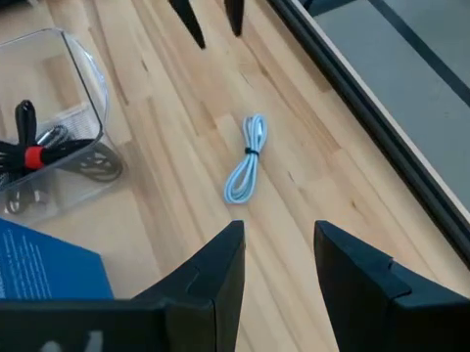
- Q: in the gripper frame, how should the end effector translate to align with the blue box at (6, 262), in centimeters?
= 15.3 to the left, 5.3 down
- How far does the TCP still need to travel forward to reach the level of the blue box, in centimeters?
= 5.7
